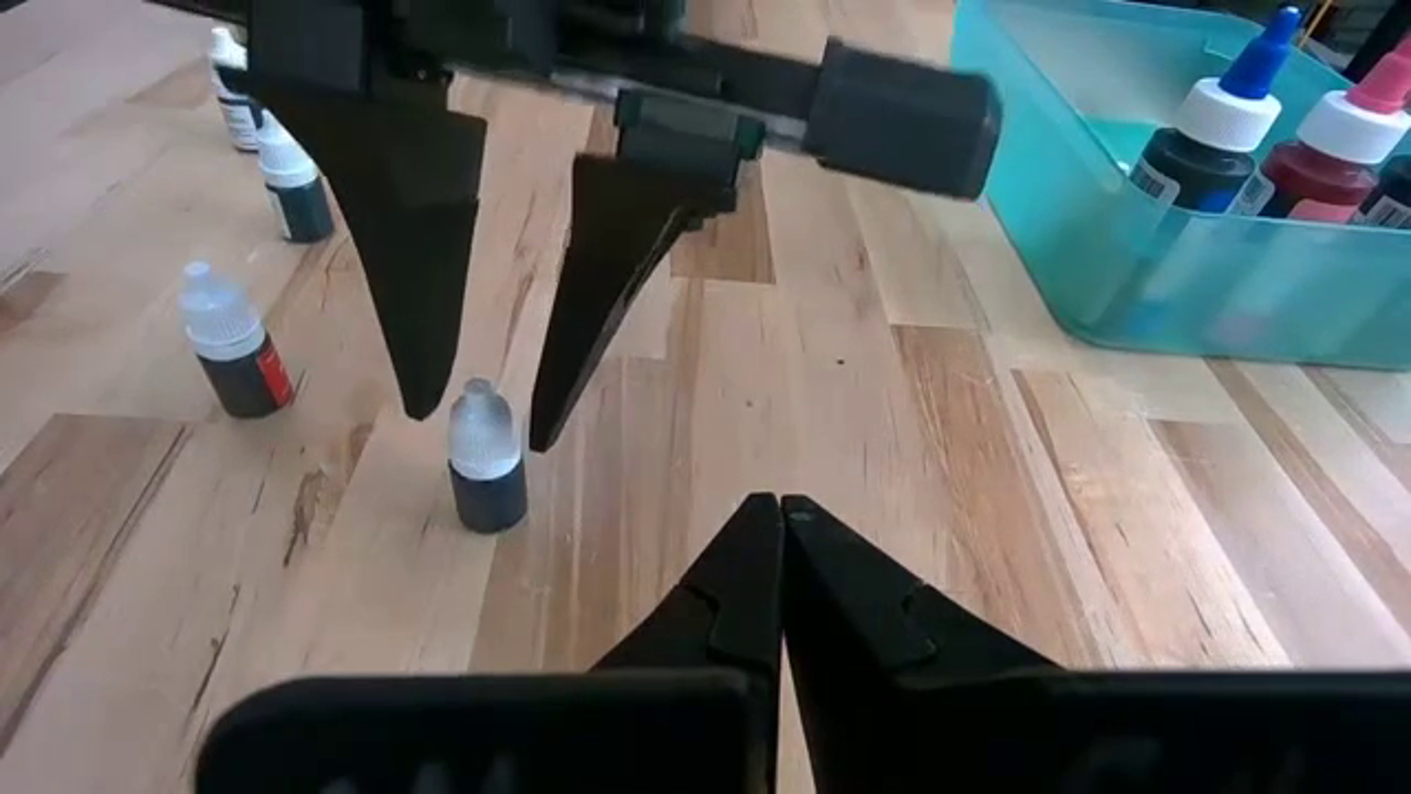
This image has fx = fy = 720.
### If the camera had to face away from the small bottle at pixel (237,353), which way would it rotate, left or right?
right

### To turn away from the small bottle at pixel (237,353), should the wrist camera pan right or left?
right

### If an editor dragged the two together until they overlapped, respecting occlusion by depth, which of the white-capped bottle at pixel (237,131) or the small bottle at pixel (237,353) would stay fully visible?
the small bottle

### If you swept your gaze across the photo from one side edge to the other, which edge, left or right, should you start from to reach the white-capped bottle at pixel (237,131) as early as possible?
left

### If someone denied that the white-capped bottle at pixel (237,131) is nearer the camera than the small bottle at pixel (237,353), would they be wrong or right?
right

